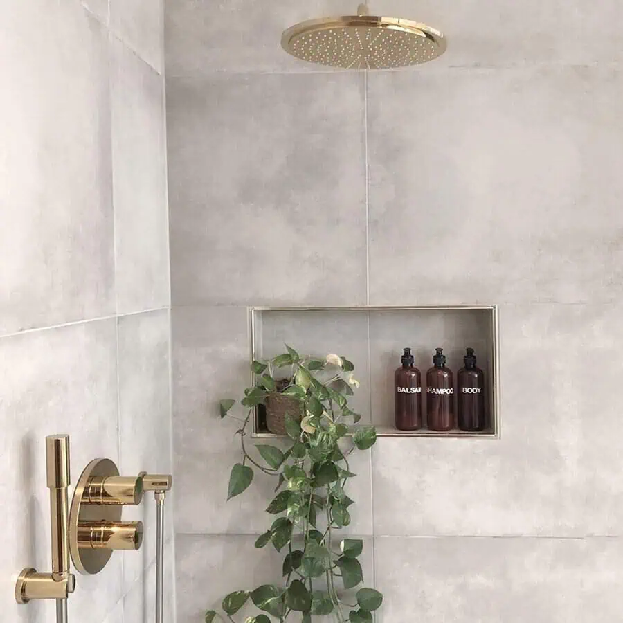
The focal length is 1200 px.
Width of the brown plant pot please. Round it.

0.1 m

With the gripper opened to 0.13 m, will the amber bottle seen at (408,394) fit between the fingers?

yes

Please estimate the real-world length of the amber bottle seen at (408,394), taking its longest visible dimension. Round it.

0.2 m

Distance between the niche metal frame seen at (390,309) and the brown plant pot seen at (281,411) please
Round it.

0.4 m

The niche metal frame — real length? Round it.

0.6 m

